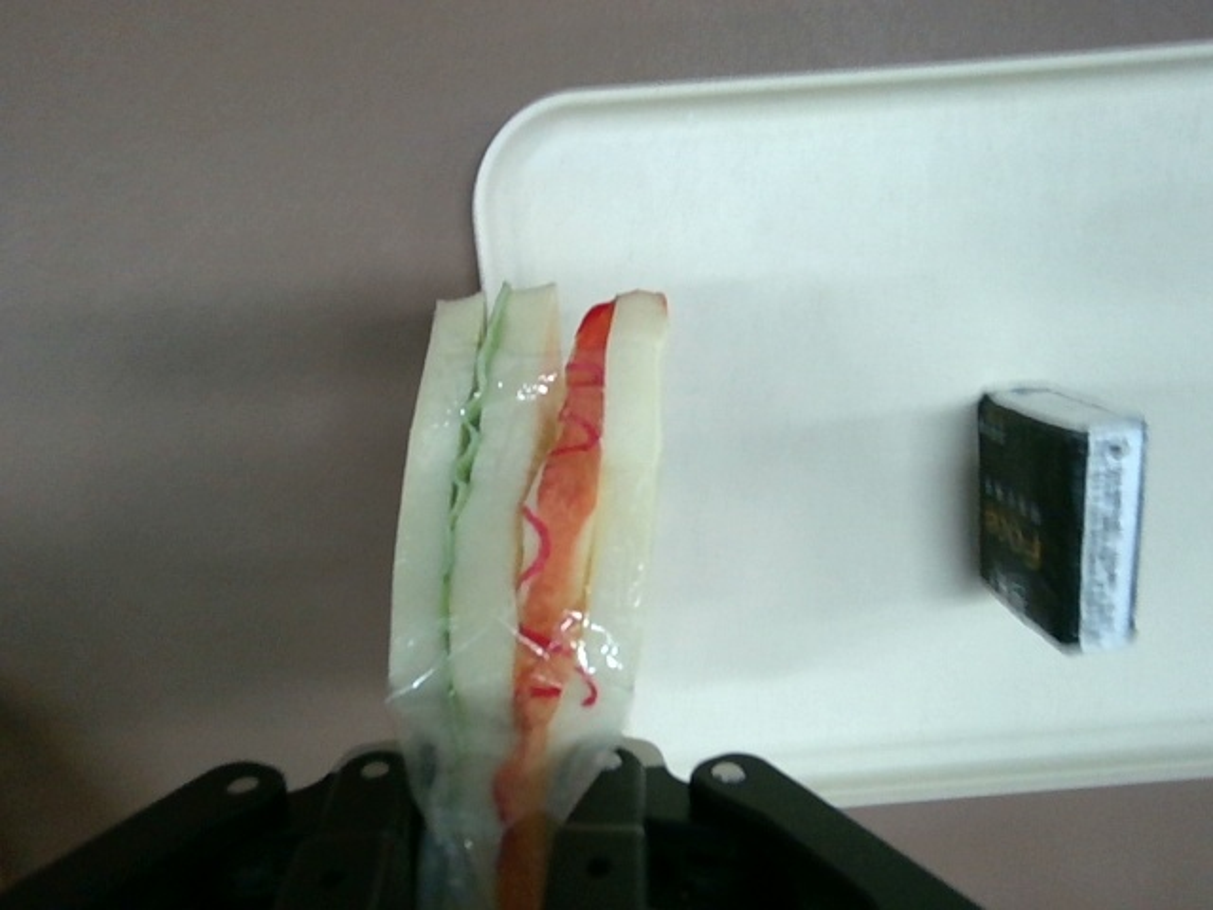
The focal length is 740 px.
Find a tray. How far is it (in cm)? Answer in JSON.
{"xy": [886, 245], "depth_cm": 24.5}
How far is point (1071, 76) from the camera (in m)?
0.232
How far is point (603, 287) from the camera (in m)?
0.246
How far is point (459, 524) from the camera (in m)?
0.138
